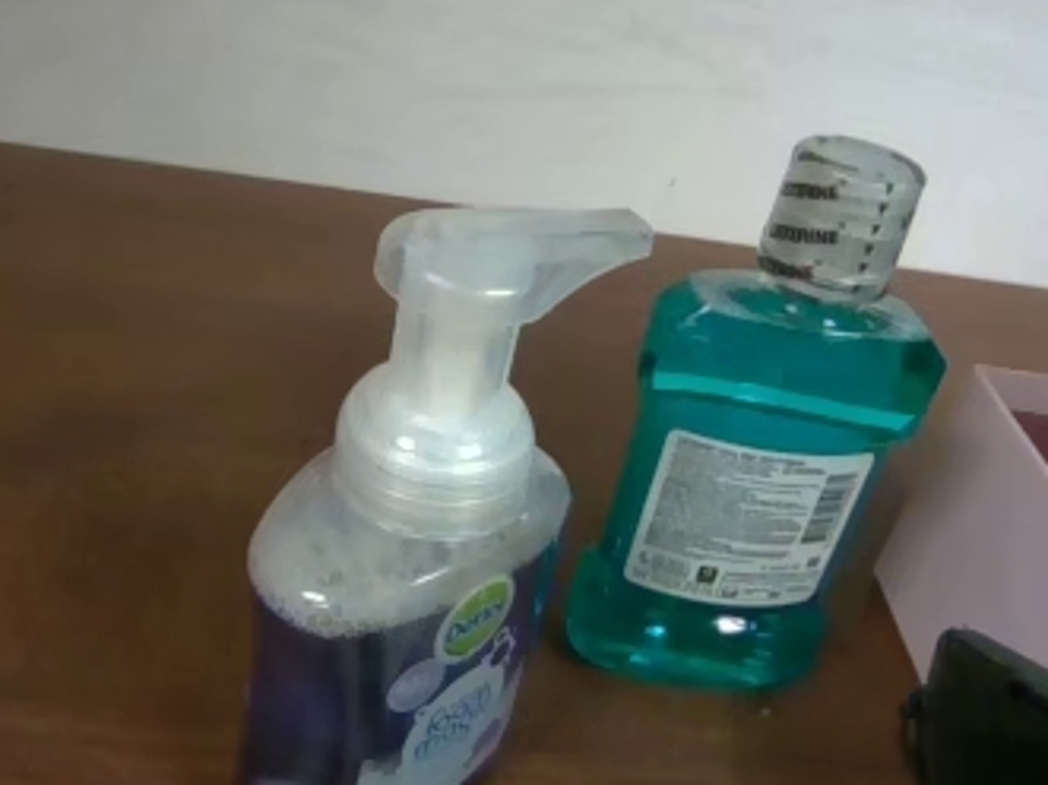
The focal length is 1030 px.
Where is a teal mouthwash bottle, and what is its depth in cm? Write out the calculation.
Position in the image: (789, 362)
Edge pixels: (640, 372), (886, 454)
Span in pixels = √((886 − 640)² + (454 − 372)²) = 259 px
Real span ≈ 6.9 cm
Depth = focal length × real span / span in pixels = 1030 × 6.9 / 259 = 27.4 cm
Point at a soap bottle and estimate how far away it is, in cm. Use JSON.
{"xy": [410, 530], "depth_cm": 20.4}
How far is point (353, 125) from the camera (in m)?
0.604
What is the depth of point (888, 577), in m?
0.374
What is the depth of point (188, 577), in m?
0.336
